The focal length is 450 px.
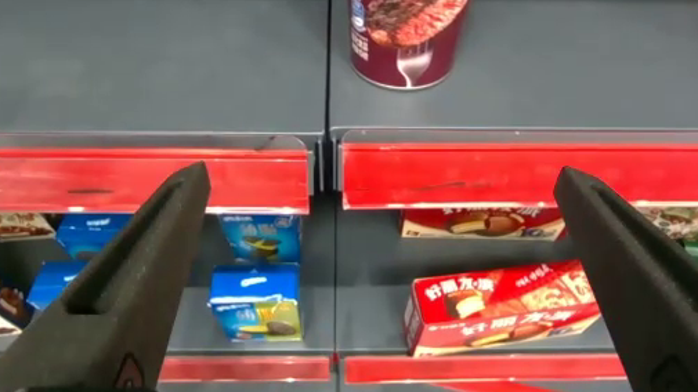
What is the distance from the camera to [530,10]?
1.173 feet

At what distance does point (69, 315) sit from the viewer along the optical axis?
0.078 m

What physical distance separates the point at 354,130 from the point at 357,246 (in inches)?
17.31

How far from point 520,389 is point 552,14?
756 millimetres

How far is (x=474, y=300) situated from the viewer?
53.7 centimetres

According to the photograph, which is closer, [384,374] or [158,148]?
[158,148]

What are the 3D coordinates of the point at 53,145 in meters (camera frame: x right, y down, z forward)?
(-0.173, -0.030, 0.265)

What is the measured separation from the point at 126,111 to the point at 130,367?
233mm

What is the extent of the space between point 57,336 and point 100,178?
8.74 inches

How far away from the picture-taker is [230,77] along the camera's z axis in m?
0.297

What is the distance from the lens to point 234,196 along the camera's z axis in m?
0.280

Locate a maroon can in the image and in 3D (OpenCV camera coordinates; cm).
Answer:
[412, 0], at (3.5, -10.8, 24.8)

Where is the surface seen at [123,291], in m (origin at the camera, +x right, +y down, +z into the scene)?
(-0.042, 0.018, 0.085)

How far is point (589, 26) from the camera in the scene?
0.348 m

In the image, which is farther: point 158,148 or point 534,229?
point 534,229

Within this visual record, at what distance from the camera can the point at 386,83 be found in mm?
294

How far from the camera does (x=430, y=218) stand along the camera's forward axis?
2.200 feet

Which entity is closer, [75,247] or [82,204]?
[82,204]
